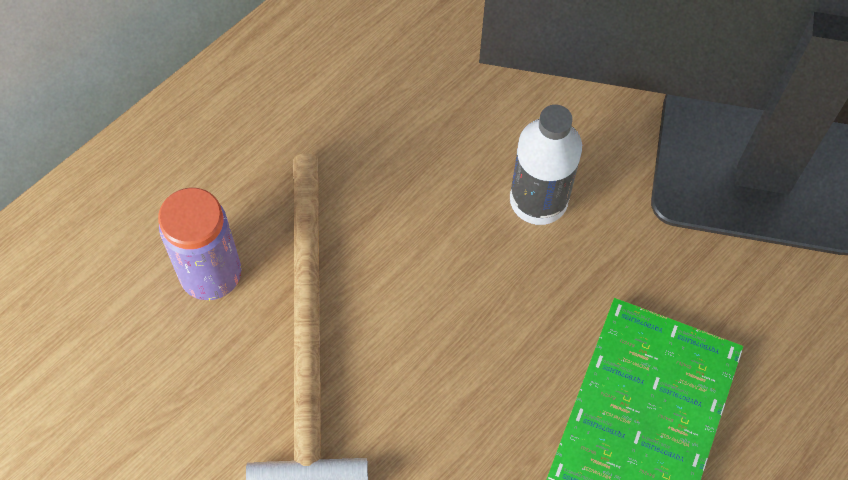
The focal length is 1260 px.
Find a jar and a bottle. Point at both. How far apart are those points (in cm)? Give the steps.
Jar: pixel (199, 243), depth: about 112.4 cm
Bottle: pixel (545, 166), depth: about 117.5 cm
Offset across the image: about 32.2 cm
Depth offset = 117.5 - 112.4 = 5.1 cm
Total distance = sqrt(offset across the image^2 + depth offset^2) = sqrt(32.2^2 + 5.1^2) = 32.6 cm
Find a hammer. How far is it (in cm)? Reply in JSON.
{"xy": [307, 348], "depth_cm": 119.4}
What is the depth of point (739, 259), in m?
1.267
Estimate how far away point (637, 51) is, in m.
1.157
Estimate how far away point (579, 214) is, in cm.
128.6
